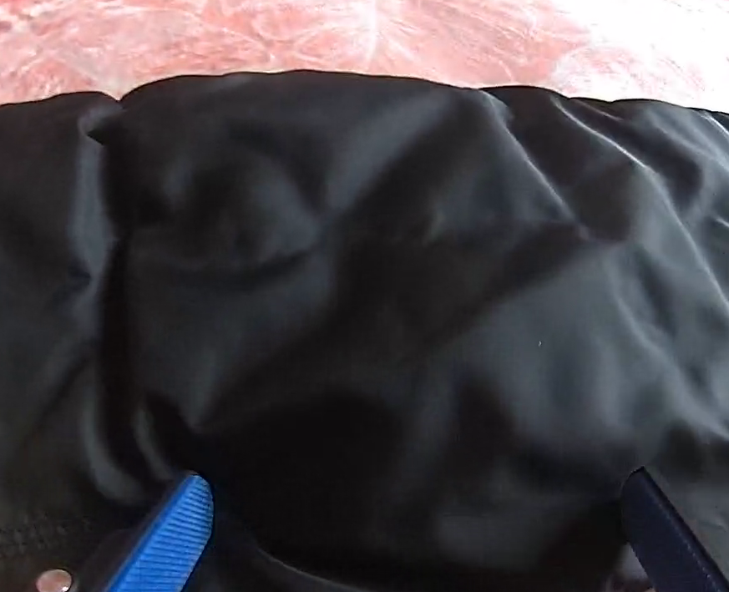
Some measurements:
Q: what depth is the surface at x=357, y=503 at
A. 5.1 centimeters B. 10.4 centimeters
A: B. 10.4 centimeters
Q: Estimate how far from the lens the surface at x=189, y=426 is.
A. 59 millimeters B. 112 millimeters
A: B. 112 millimeters
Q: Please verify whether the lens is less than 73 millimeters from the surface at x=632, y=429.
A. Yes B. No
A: B. No
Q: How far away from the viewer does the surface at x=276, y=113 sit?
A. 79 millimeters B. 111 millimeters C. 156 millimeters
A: C. 156 millimeters
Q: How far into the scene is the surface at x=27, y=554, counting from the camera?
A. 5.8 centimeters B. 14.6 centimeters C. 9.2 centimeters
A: C. 9.2 centimeters
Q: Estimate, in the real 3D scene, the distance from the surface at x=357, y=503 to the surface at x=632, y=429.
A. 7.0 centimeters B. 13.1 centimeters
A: A. 7.0 centimeters
